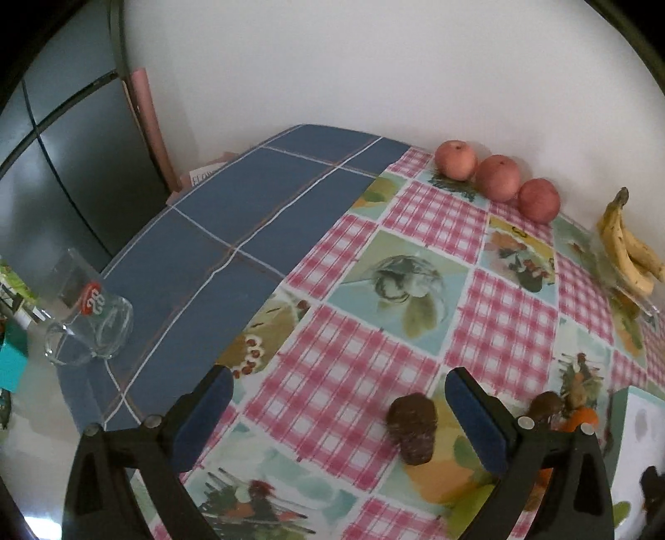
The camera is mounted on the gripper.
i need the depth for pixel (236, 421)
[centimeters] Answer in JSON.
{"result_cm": 18}
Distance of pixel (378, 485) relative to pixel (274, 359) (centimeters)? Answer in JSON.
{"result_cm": 14}
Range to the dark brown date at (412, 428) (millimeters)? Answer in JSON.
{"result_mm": 152}
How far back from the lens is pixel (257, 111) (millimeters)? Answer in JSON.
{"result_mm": 558}
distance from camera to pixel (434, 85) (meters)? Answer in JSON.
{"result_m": 0.32}
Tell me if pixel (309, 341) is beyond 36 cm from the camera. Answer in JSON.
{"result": false}
